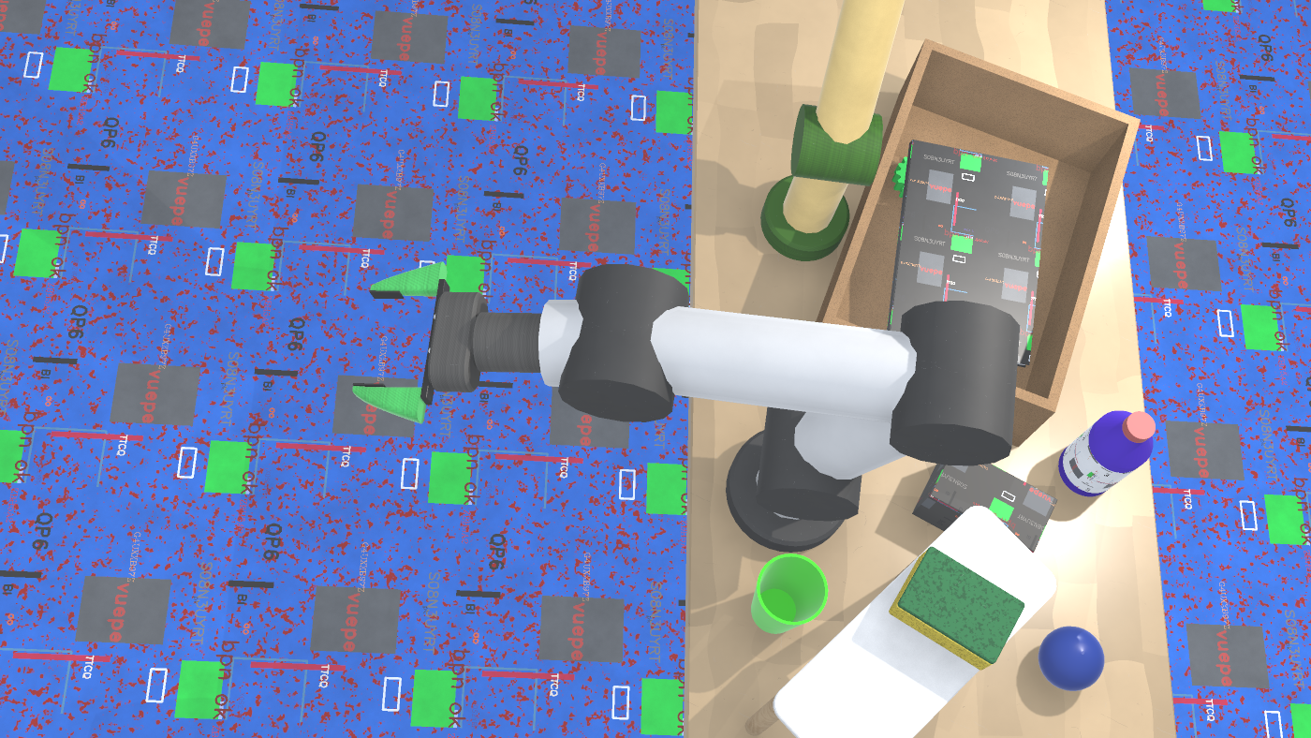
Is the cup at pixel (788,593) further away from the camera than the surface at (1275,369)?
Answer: nope
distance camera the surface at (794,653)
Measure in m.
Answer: 1.59
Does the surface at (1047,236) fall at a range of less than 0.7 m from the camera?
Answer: nope
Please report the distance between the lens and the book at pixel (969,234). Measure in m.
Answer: 1.71
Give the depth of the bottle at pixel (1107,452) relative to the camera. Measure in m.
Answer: 1.59
